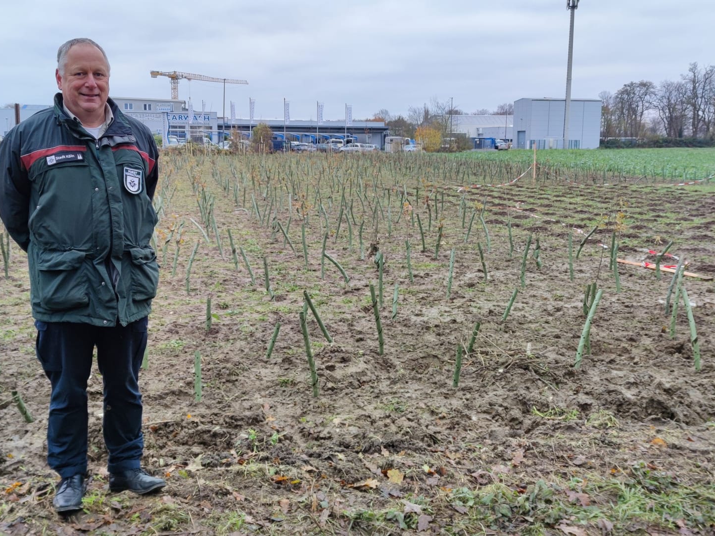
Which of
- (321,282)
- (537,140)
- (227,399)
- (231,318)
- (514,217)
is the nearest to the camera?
(227,399)

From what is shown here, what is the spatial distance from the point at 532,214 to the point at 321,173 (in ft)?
16.2

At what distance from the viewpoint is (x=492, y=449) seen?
2.52m

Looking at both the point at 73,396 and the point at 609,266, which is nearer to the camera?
the point at 73,396

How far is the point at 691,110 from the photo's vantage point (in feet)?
172

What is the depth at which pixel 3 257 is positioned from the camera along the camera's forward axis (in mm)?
5001

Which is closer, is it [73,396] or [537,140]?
[73,396]

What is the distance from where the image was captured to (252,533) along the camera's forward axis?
1.98 meters

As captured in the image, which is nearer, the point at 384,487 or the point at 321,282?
the point at 384,487

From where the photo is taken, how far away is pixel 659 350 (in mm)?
3570

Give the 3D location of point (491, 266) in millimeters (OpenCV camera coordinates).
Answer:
(1235, -11, 5634)

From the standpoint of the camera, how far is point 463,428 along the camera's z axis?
271 centimetres

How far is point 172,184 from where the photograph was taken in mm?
11864

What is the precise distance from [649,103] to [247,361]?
2390 inches

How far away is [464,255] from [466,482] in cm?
410

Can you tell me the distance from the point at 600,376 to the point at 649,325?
1.06 metres

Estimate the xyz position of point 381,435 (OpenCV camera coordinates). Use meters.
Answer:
(0.10, 0.71, 2.61)

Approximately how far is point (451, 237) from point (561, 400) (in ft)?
14.3

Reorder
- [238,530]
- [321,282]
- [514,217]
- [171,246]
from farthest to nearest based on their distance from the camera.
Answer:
[514,217]
[171,246]
[321,282]
[238,530]

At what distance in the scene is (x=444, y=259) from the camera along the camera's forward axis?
597 cm

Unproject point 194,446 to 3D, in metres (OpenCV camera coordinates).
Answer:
(-0.67, 0.73, 2.52)

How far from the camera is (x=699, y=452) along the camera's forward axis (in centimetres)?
245

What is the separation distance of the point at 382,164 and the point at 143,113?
49.5 feet
